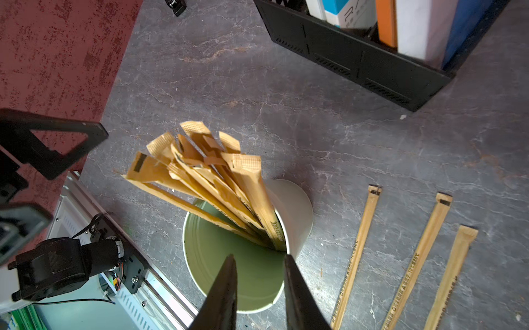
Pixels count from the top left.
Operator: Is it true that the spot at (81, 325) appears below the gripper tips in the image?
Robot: yes
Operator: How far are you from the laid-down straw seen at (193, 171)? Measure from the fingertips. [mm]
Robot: 62 millimetres
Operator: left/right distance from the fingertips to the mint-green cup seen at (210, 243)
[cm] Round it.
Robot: left: 6 centimetres
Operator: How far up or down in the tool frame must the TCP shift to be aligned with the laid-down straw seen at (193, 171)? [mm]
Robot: up: 35 millimetres
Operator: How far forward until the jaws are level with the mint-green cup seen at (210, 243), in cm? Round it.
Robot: 8 centimetres
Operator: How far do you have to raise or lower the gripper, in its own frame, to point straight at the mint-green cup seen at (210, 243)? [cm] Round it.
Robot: down: 7 centimetres
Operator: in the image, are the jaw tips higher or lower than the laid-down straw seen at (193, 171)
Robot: lower
